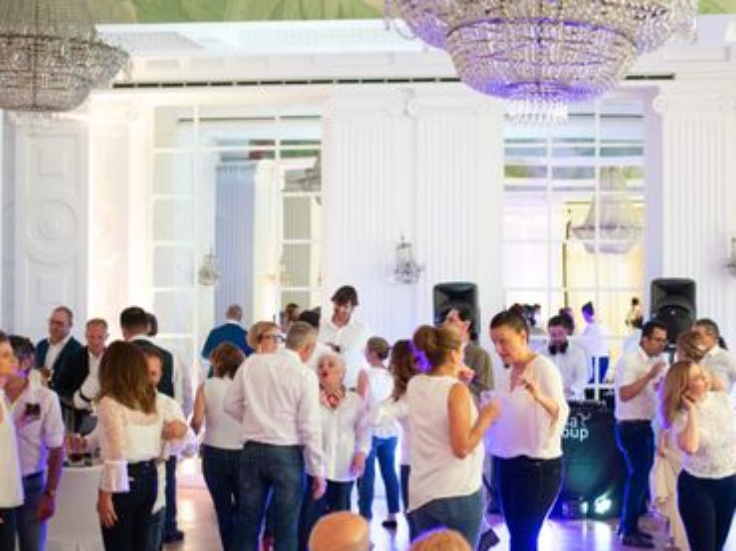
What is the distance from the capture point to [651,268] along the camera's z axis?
1446 centimetres

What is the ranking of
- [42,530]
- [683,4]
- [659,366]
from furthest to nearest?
1. [659,366]
2. [42,530]
3. [683,4]

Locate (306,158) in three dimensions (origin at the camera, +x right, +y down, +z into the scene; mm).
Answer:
(-689, -1304, 16444)

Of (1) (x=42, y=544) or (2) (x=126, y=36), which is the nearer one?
(1) (x=42, y=544)

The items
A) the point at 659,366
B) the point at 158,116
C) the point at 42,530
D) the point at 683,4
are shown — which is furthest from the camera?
the point at 158,116

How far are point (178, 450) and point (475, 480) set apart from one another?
171cm

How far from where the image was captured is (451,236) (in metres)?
14.5

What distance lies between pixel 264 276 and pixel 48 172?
10.7 ft

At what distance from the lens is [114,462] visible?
21.9 ft

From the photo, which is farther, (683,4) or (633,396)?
(633,396)

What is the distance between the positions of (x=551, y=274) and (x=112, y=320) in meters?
4.60

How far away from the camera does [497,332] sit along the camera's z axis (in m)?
6.80

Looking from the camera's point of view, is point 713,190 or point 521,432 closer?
point 521,432

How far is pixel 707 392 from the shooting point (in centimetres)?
718

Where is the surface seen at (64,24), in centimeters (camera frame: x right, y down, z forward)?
(-195, -161, 955)

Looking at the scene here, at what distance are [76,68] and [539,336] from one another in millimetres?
7033

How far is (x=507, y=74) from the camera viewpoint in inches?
242

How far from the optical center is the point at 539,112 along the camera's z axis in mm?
7562

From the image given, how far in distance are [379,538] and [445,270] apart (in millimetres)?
4294

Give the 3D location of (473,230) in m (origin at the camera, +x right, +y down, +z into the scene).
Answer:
(1.05, -0.45, 14.50)

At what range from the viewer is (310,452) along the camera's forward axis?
26.3ft

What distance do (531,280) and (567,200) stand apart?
1.02 meters

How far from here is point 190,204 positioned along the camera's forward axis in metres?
15.9
